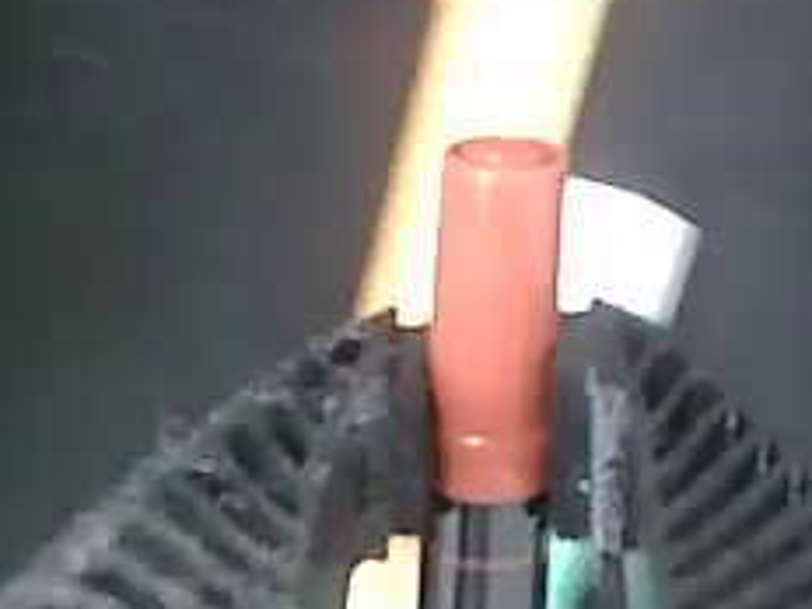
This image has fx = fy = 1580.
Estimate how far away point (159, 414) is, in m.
0.205
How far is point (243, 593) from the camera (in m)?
0.097
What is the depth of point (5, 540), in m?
0.204
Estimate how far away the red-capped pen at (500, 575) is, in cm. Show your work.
Actual size ~ 1.0 cm
Endpoints: (421, 572), (544, 577)
Apparent size = sqrt((544 - 421)**2 + (577 - 572)**2) = 123 px
Distance = focal length * actual size / apparent size = 1580 * 1.0 / 123 = 12.8 cm
